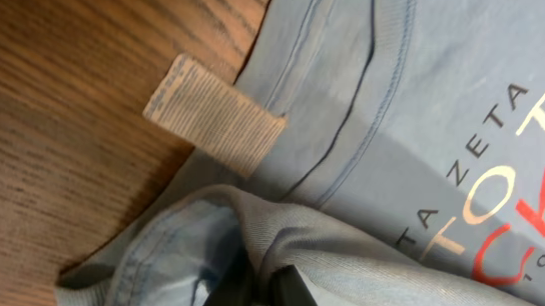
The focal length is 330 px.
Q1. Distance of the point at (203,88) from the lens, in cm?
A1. 11.7cm

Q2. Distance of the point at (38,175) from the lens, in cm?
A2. 11.1cm

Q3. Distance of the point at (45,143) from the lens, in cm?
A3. 10.8cm

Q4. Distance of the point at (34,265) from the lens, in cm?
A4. 12.2cm

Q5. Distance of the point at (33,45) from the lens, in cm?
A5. 9.6cm

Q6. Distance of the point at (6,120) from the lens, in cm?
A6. 10.1cm

